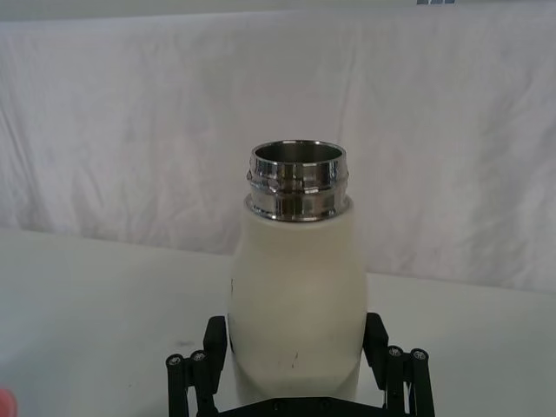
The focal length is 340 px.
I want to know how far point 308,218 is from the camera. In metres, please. 0.133 m
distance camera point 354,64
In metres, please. 0.404 m
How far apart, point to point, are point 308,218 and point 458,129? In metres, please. 0.358 m
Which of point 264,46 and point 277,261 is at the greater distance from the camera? point 264,46
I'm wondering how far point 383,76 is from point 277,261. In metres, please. 0.343 m
